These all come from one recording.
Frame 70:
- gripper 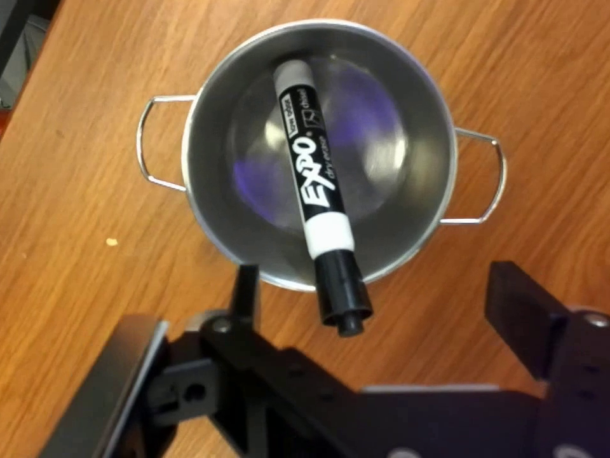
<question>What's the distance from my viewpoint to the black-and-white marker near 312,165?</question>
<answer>I'd estimate 17.2 cm.</answer>
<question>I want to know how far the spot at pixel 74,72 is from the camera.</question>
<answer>22.5 cm, roughly.</answer>
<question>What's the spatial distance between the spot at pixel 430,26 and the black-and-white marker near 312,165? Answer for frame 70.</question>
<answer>roughly 9.7 cm</answer>
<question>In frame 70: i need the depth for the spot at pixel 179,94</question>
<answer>Maybe 22.5 cm.</answer>
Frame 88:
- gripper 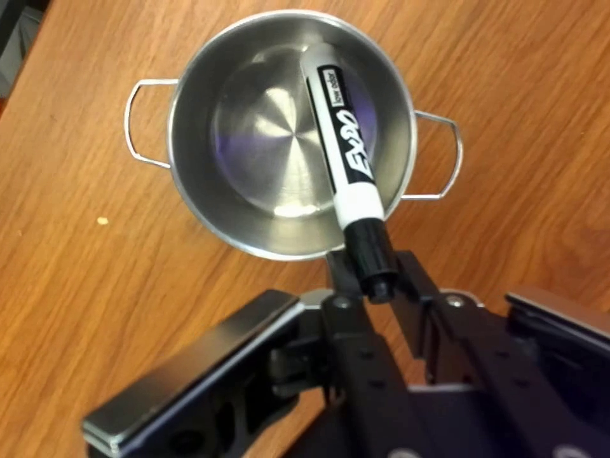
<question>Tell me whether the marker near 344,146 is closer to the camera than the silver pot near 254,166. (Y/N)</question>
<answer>Y.</answer>
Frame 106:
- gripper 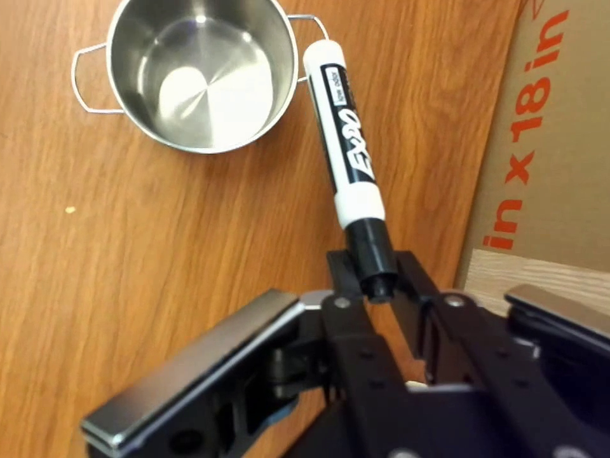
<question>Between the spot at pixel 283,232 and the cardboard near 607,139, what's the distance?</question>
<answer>About 19.0 cm.</answer>
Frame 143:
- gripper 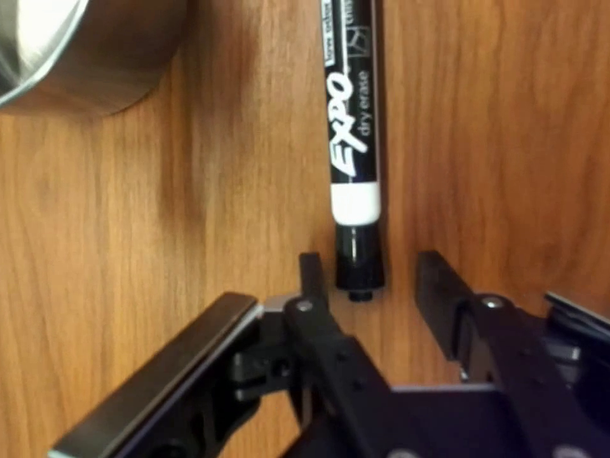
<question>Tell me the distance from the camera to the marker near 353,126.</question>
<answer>Depth: 15.7 cm.</answer>
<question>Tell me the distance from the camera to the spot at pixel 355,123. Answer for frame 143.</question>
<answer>15.7 cm.</answer>
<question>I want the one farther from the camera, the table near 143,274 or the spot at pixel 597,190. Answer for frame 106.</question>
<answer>It would be the table near 143,274.</answer>
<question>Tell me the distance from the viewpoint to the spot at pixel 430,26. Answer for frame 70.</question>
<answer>Maybe 21.4 cm.</answer>
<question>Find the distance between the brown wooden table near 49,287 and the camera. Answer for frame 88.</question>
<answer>Depth: 26.7 cm.</answer>
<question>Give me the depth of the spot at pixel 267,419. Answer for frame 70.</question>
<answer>The depth is 9.8 cm.</answer>
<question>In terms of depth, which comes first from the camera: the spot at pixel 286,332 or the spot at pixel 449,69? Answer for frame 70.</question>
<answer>The spot at pixel 449,69 is closest.</answer>
